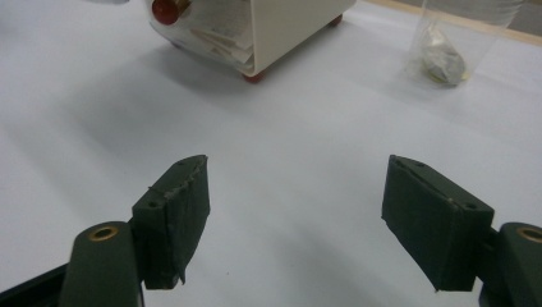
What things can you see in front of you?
A cream box-like object with red feet, a clear cup, a white table
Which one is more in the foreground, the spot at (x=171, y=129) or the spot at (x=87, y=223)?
spot at (x=87, y=223)
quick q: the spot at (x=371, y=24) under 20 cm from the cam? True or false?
False.
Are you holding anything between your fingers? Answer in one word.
No
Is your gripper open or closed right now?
Open
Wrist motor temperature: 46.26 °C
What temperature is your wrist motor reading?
46.26 °C
